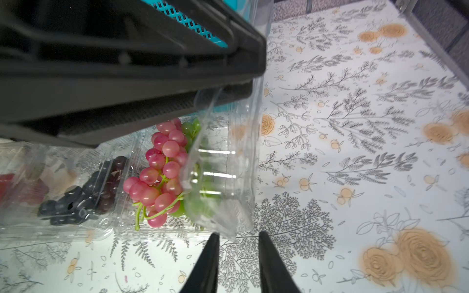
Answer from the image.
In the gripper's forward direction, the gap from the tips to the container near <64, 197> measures 4 in.
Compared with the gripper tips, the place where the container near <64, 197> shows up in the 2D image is higher.
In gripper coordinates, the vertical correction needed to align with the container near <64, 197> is 3 in down.
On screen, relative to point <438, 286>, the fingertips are higher.
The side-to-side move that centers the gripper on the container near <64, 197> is 10 in left.
